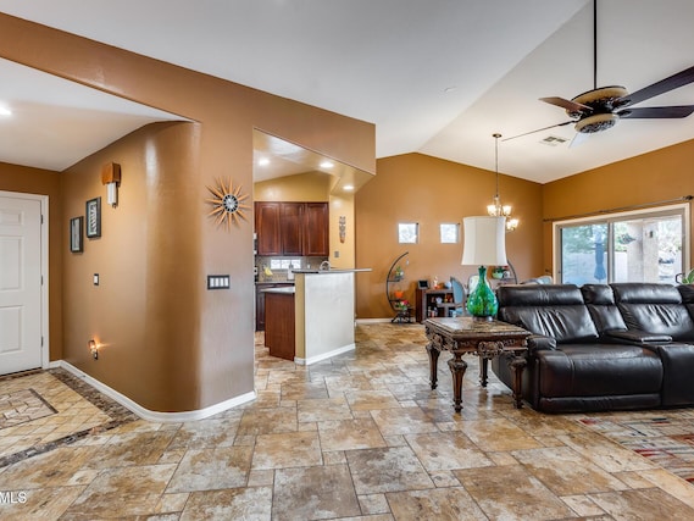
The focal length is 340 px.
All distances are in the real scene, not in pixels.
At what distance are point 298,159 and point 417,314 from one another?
434 cm

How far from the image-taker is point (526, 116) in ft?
16.9

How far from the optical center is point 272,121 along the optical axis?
3289mm

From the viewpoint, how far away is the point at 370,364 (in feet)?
14.2

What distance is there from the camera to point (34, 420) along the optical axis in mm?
2695

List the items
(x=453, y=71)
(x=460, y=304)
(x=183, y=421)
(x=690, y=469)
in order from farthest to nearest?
(x=460, y=304) → (x=453, y=71) → (x=183, y=421) → (x=690, y=469)

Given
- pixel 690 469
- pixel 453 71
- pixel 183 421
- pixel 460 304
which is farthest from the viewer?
pixel 460 304

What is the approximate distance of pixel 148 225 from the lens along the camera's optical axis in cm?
277

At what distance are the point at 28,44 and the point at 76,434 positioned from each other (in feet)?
8.62

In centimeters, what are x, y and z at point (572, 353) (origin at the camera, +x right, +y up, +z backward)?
(187, -77, -297)

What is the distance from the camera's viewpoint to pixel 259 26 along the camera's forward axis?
2.35 metres

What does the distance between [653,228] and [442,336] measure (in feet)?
16.7

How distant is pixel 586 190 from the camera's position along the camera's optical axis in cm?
692

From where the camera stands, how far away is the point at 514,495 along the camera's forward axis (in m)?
1.91

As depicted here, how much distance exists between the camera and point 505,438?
2530 millimetres

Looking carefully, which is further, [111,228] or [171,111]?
[111,228]

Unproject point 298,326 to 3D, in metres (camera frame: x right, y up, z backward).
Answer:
(-0.62, -0.83, -4.29)

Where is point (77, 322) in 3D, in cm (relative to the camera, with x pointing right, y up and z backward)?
(-307, -71, -376)

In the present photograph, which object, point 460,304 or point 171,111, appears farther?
point 460,304

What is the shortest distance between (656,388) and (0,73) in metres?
5.25

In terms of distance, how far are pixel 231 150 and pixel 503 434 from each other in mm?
3130

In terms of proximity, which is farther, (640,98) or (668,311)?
(668,311)

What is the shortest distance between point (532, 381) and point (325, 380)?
1.96 meters
